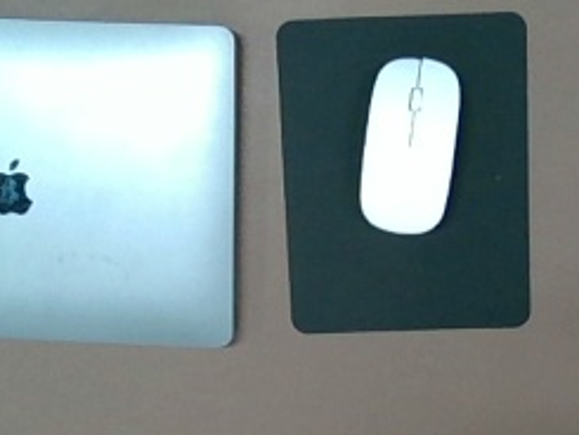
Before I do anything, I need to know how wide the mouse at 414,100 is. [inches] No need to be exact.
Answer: around 2 in
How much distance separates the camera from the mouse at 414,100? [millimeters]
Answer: around 588 mm
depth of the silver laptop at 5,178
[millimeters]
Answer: around 609 mm
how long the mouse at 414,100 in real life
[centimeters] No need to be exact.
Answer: around 11 cm
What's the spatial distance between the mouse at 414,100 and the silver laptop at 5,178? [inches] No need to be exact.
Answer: around 11 in
